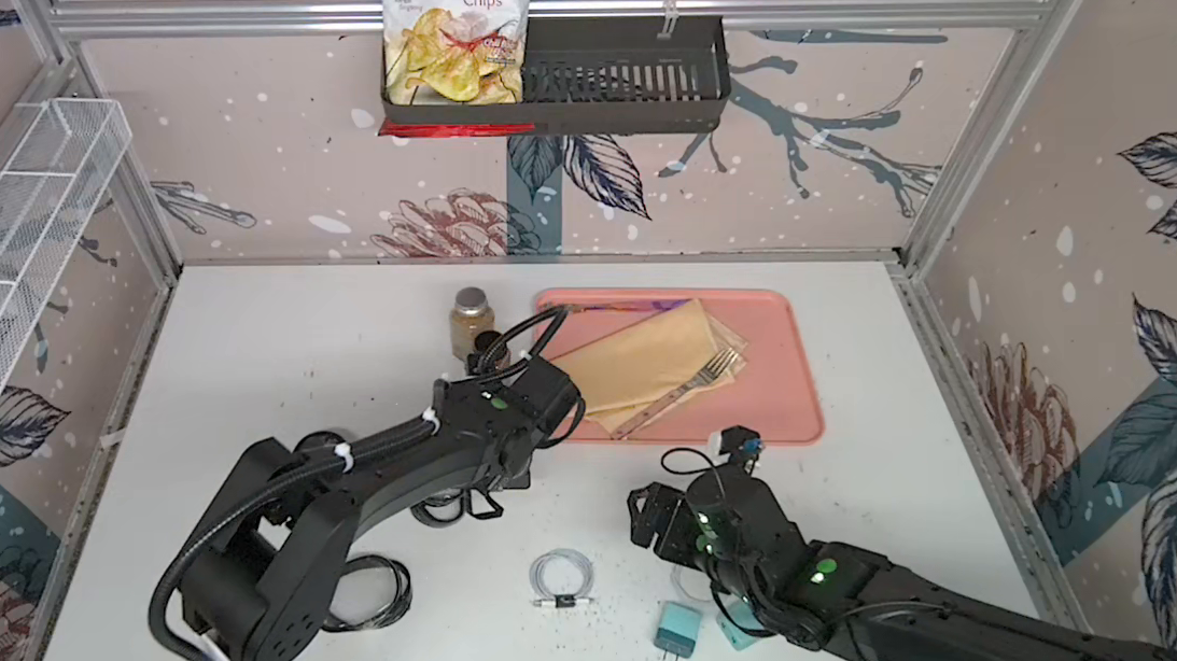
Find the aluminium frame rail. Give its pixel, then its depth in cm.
(72, 17), 93.1 cm
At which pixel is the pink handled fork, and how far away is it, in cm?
(727, 360), 107.6 cm
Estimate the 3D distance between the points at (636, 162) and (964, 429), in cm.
58.0
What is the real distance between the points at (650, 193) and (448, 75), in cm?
43.5
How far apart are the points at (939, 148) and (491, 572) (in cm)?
86.9
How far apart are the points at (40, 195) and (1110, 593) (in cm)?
128.5
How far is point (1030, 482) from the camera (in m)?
1.014
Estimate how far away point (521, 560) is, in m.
0.920
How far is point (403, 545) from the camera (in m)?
0.920
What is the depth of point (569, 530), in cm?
94.1
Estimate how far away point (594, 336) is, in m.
1.120
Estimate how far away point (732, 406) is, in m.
1.060
